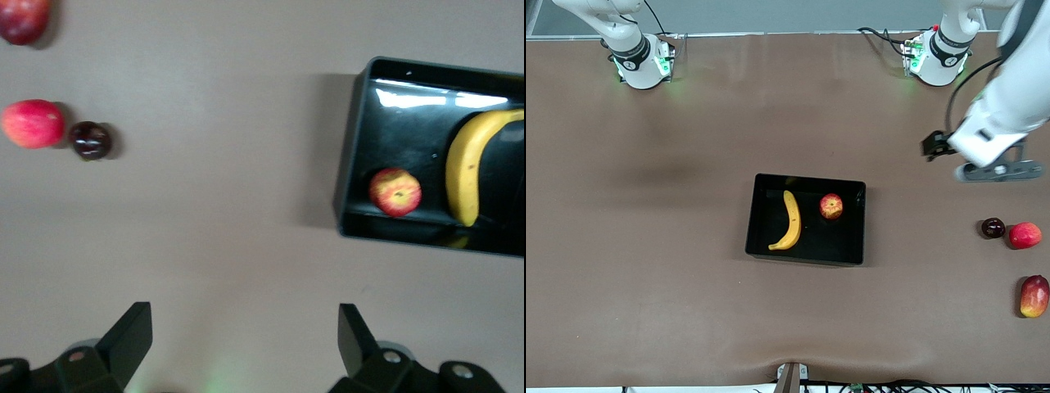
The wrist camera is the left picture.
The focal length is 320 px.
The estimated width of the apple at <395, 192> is 0.07 m.
